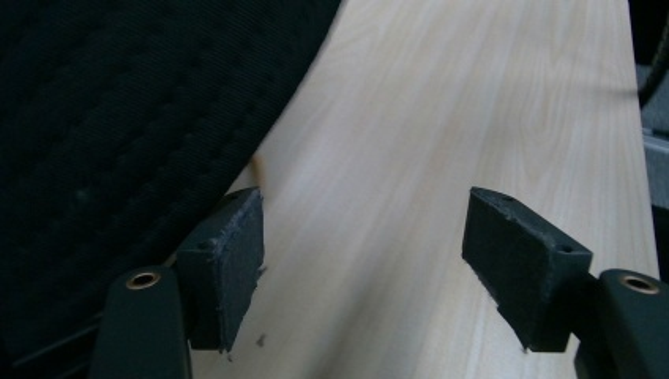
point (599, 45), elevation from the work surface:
0.0 inches
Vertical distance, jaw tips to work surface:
3.1 inches
